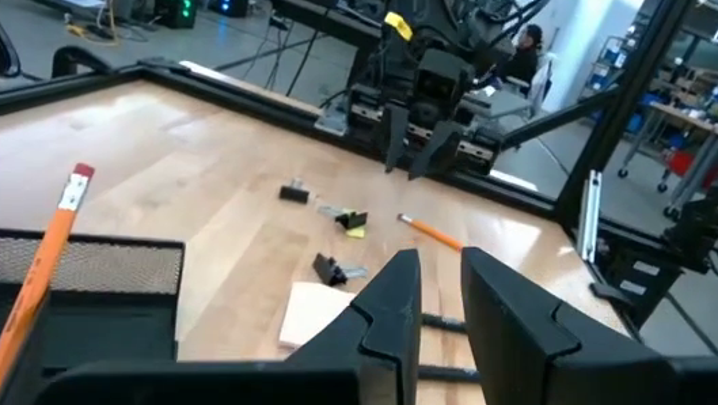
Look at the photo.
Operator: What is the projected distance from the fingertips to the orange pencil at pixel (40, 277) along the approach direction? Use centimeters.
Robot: 4.0
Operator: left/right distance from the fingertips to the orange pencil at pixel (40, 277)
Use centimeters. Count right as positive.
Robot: -13.9
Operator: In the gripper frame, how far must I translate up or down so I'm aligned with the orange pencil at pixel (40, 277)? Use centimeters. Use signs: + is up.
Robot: -3.0
